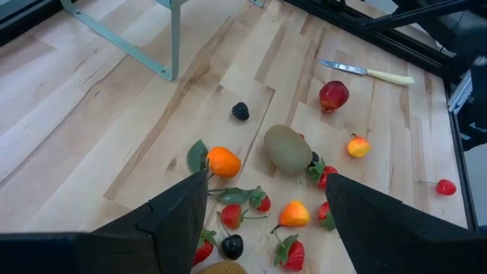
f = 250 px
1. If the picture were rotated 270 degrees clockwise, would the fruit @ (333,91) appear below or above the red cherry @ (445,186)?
Below
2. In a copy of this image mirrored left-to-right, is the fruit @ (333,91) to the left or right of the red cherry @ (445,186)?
Right
